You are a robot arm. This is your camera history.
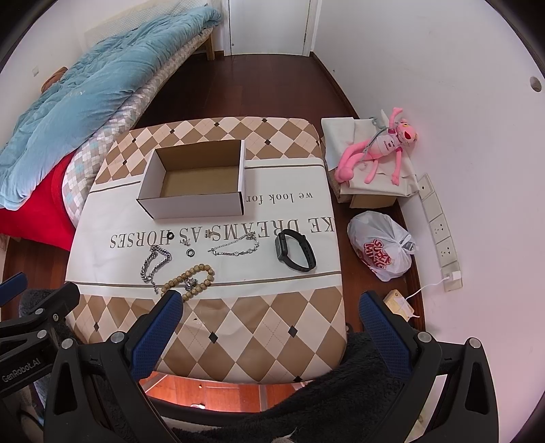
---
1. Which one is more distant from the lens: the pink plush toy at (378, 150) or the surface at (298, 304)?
Comparing how far the pink plush toy at (378, 150) and the surface at (298, 304) are from the camera, the farther is the pink plush toy at (378, 150).
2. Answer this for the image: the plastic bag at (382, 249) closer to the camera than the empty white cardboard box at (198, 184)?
Nope.
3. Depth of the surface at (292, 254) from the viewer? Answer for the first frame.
The photo places the surface at (292, 254) at a depth of 0.343 m.
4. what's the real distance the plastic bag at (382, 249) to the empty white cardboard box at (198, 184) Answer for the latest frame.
The plastic bag at (382, 249) and the empty white cardboard box at (198, 184) sit about 0.595 m from each other.
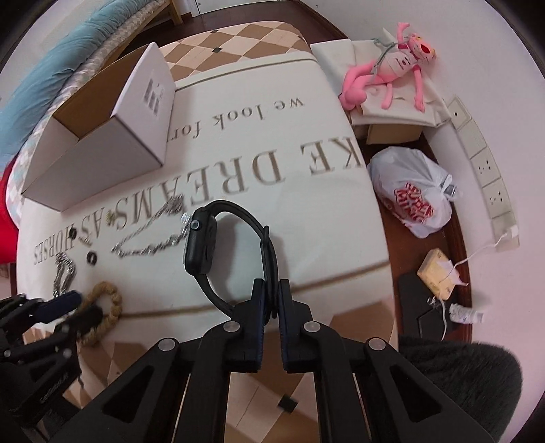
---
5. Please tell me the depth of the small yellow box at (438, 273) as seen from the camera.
The distance between the camera and the small yellow box at (438, 273) comes out to 0.442 m.
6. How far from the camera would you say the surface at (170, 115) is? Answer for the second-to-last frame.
Seen from the camera, the surface at (170, 115) lies at a depth of 1.162 m.
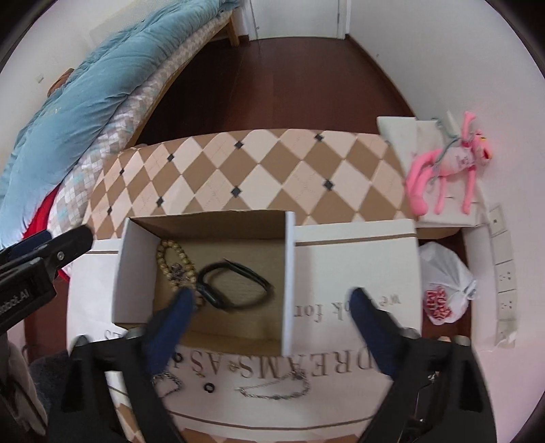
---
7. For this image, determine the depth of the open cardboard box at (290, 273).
The distance between the camera and the open cardboard box at (290, 273) comes out to 0.158 m.
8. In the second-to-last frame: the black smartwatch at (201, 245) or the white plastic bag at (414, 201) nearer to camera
Of the two, the black smartwatch at (201, 245) and the white plastic bag at (414, 201), the one nearest the camera is the black smartwatch.
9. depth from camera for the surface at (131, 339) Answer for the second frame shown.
The surface at (131, 339) lies at roughly 0.128 m from the camera.
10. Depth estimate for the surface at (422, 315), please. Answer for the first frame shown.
Measured from the camera, the surface at (422, 315) is 0.633 m away.
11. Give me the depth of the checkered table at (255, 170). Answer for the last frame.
The distance from the camera to the checkered table at (255, 170) is 0.279 m.
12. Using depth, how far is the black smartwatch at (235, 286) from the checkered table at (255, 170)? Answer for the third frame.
The actual distance between the black smartwatch at (235, 286) and the checkered table at (255, 170) is close to 0.155 m.
